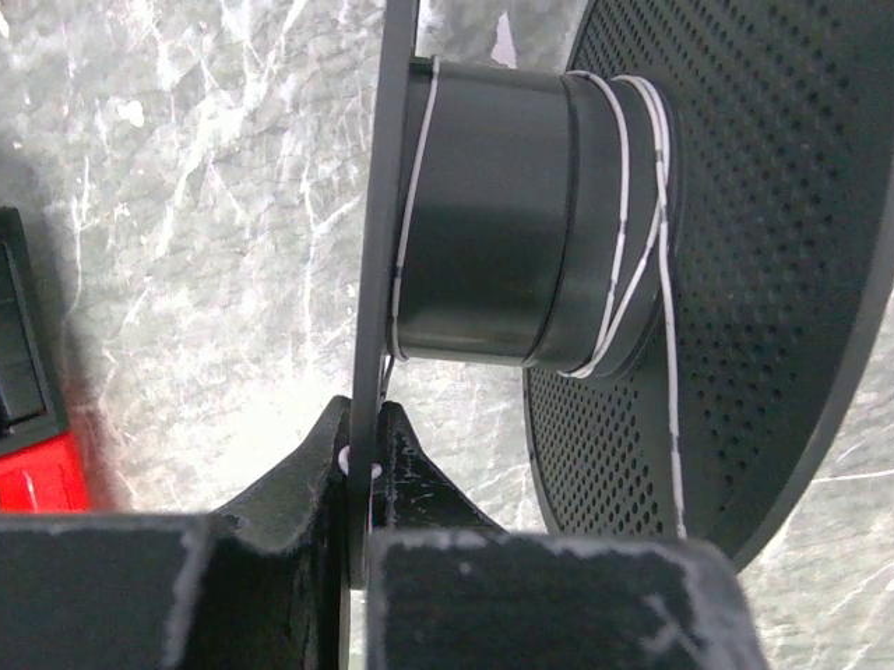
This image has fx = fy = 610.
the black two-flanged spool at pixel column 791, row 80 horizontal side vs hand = right
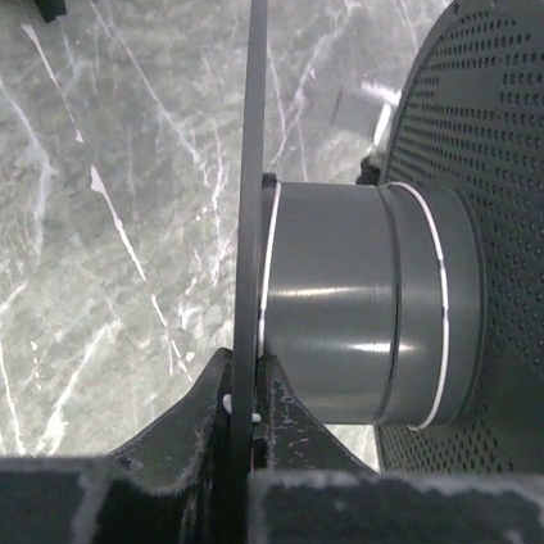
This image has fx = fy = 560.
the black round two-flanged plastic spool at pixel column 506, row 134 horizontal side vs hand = right
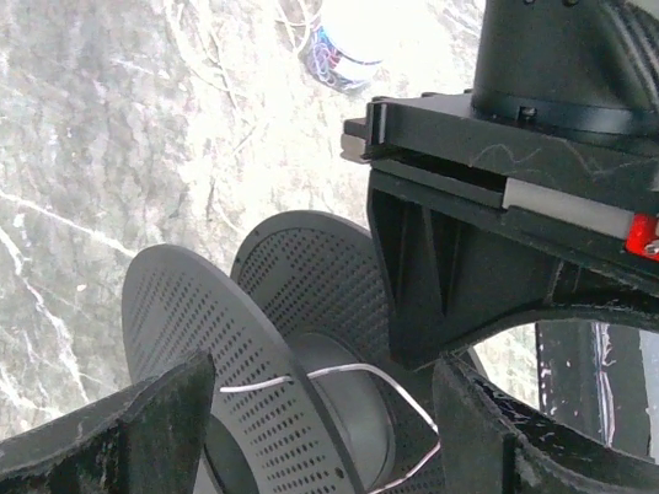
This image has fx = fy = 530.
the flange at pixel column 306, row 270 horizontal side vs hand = left
